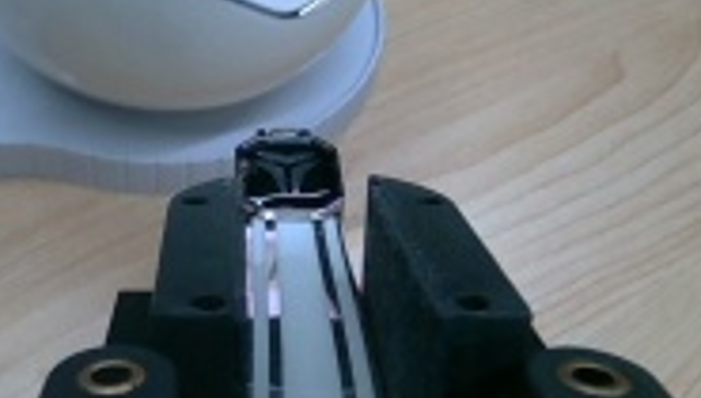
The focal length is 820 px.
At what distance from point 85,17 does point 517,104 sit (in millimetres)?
174

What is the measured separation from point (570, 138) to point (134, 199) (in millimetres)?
159

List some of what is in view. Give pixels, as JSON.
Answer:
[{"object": "shiny bracelet", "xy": [297, 392]}]

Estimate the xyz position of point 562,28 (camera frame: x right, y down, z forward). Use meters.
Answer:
(0.085, -0.070, 0.355)

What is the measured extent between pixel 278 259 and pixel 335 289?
1.2 centimetres

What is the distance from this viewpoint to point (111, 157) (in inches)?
9.78

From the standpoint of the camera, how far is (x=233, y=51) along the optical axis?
0.216 m

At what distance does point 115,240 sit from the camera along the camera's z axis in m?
0.246

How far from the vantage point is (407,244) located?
0.090 m

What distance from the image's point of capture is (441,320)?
0.077 m

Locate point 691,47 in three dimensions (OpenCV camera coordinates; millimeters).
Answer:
(137, -62, 360)

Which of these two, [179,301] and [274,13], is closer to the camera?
[179,301]

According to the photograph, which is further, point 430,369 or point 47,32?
point 47,32

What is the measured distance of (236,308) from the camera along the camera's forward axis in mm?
77

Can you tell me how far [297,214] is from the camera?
13.6 centimetres

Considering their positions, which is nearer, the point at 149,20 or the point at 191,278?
the point at 191,278

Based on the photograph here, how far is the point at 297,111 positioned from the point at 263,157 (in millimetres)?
133

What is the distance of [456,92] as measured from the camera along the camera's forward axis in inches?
12.52
